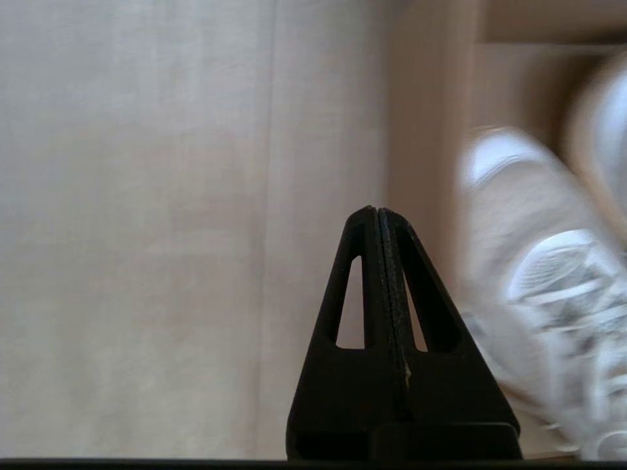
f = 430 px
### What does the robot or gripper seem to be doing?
The gripper seems to be moving near a box of shoes, perhaps to handle one of them, though it isn't holding anything clearly visible.

### Estimate the real-world distance between the point at 45,61 and the shoes at 575,287.
~33.8 cm

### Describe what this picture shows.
A black gripper with its fingers closed points over a pale, wood-like surface, next to a brown box with light-coloured lace-up footwear in it.

### please estimate depth for the shoes at 575,287
The depth is 22.6 cm.

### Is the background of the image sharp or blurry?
Blurry and out of focus

